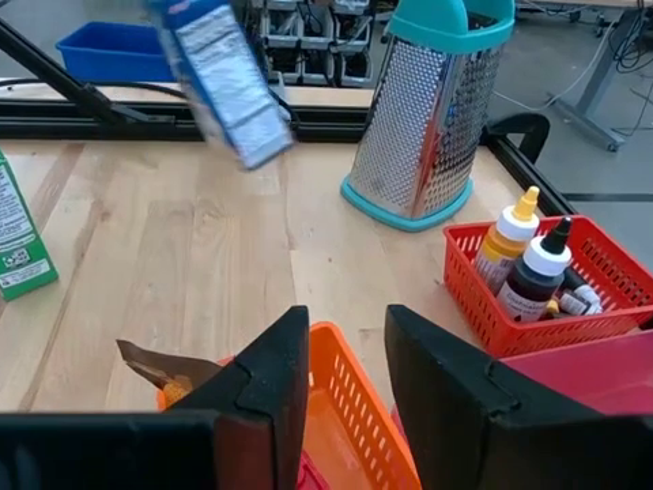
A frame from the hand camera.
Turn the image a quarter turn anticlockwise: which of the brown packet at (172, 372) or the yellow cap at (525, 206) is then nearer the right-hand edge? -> the brown packet
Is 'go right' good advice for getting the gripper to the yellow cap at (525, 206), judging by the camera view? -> yes
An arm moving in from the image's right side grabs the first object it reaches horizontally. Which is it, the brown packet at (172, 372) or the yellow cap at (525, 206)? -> the yellow cap
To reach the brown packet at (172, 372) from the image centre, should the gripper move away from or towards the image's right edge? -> away from
